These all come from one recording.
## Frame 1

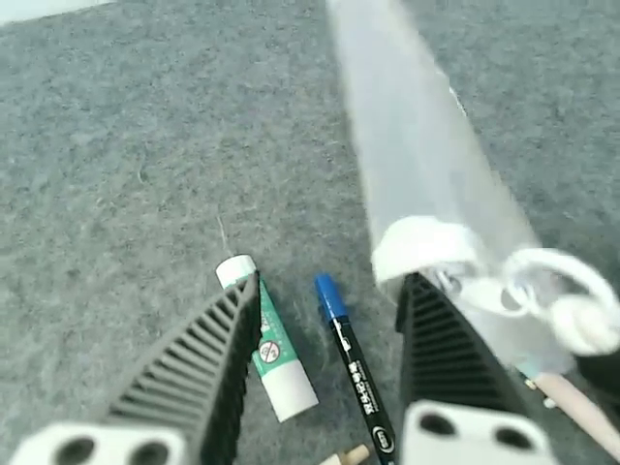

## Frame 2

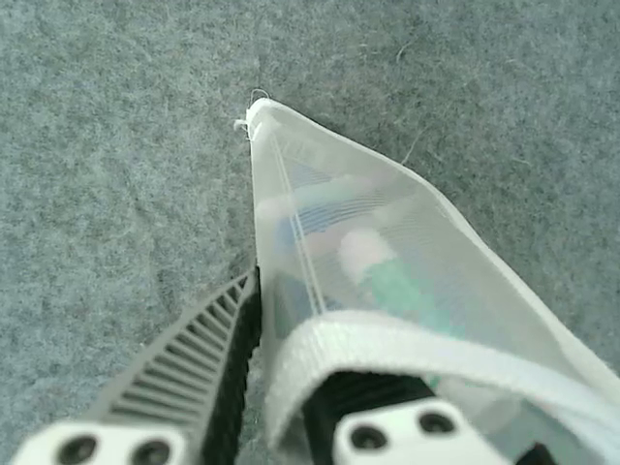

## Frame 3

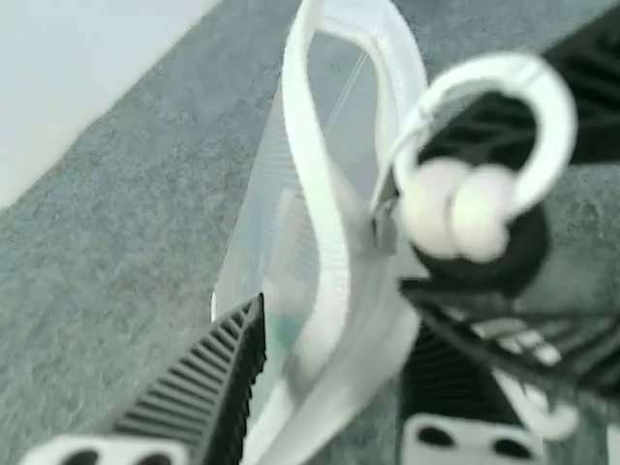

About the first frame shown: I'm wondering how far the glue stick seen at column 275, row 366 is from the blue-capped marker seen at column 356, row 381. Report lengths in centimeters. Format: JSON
{"result_cm": 4.1}

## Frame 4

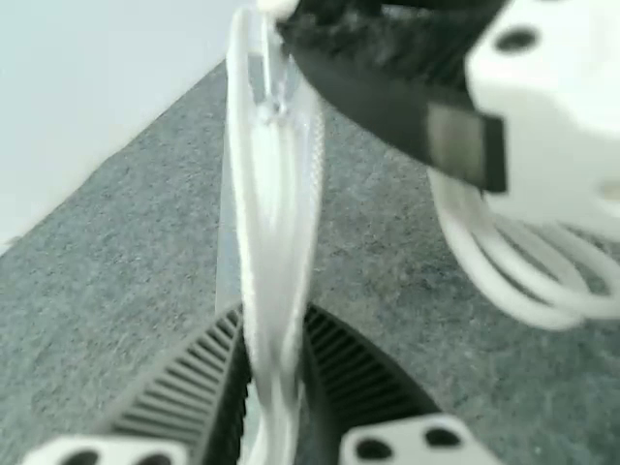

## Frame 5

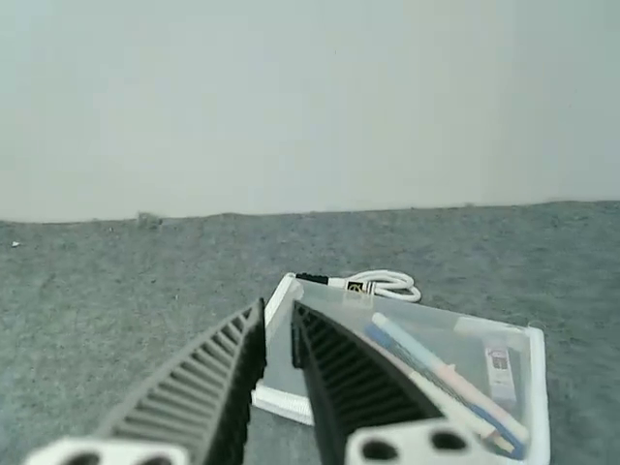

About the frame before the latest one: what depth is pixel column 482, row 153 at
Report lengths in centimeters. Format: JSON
{"result_cm": 7.4}

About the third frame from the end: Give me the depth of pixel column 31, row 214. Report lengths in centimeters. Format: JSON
{"result_cm": 39.6}

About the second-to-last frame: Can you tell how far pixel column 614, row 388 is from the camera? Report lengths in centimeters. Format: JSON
{"result_cm": 22.3}

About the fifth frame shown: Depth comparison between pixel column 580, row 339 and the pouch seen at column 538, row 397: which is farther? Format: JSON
{"result": "pixel column 580, row 339"}

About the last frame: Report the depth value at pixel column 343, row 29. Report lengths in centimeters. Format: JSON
{"result_cm": 46.8}

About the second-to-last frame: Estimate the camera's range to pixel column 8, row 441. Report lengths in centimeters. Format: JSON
{"result_cm": 27.7}

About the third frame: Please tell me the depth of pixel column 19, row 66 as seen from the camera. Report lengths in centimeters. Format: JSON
{"result_cm": 41.3}

